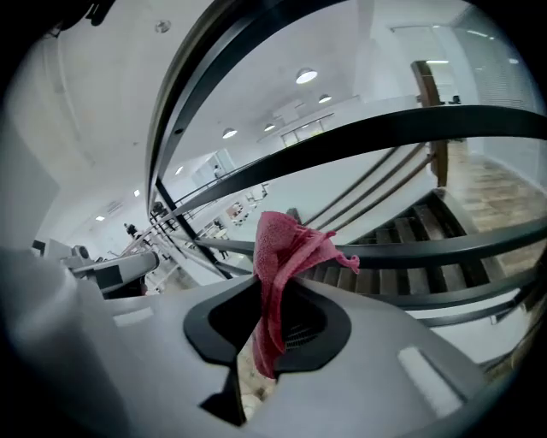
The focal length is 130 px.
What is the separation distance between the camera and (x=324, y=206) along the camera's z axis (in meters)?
1.667

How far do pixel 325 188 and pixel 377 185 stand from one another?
604 mm

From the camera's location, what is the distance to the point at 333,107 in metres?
4.511

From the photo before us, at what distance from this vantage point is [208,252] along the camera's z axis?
602 mm

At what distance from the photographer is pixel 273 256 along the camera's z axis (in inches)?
4.00

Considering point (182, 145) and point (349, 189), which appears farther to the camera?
point (182, 145)

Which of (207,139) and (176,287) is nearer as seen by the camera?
(176,287)

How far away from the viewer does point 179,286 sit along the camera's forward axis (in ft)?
4.188

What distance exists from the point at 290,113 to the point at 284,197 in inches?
182.68

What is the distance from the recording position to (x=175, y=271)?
61.42 inches

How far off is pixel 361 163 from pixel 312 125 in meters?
6.003

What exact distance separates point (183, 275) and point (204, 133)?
4.687 meters

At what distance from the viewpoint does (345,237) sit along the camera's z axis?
67.49 inches

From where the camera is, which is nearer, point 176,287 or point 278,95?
point 176,287

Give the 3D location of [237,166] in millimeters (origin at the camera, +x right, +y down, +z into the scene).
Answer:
(-1698, -2278, 5809)

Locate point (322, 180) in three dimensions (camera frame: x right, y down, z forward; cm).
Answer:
(61.0, -41.0, 149.8)

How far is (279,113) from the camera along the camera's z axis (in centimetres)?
462.6
